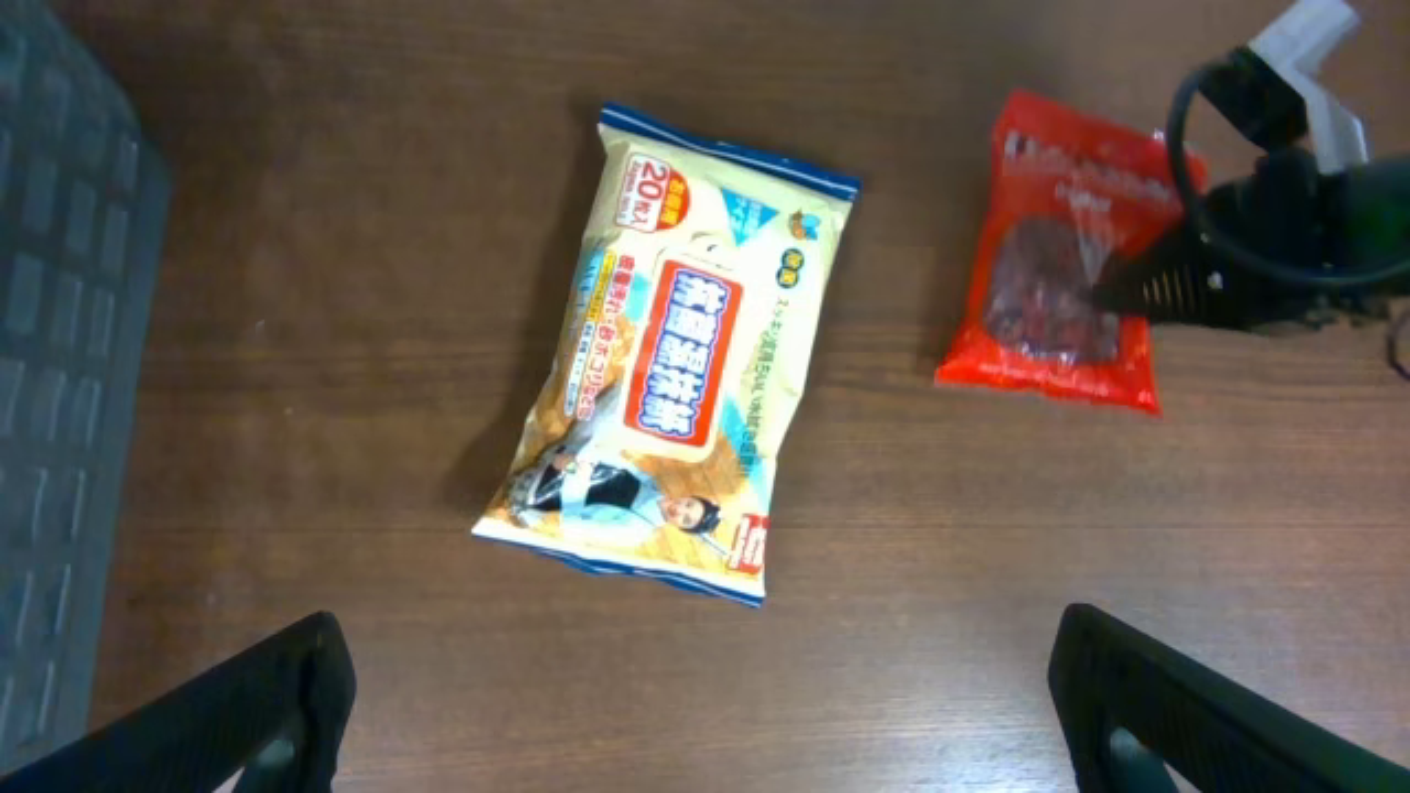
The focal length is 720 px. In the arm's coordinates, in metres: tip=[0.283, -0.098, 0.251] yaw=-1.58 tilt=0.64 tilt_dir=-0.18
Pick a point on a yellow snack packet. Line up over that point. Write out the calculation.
Yellow snack packet: pixel (673, 408)
Going straight down, the gripper lands at: (637, 560)
Gap right in the picture ≈ 0.014 m
Gap up in the picture ≈ 0.069 m
Picture right, in the arm's axes = (cos(yaw), sin(yaw)) = (cos(-1.58), sin(-1.58)) = (-0.009, -1.000)
Picture up, in the arm's axes = (-sin(yaw), cos(yaw)) = (1.000, -0.009)
Move = gap right × picture right + gap up × picture up = 0.014 × (-0.009, -1.000) + 0.069 × (1.000, -0.009) = (0.069, -0.015) m
Target = tip + move = (0.283, -0.098) + (0.069, -0.015) = (0.352, -0.113) m
Length of the move = √(0.069² + (-0.015)²) = 0.071 m
Already lined up (within 0.02 m)? 0.071 ≥ 0.02, so no
